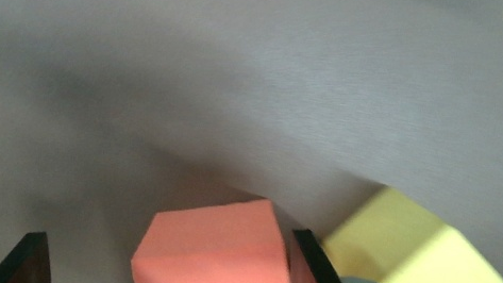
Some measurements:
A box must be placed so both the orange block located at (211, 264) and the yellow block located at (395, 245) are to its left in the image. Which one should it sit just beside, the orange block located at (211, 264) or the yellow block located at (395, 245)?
the yellow block
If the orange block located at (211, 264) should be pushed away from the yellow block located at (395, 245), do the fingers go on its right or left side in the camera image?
right
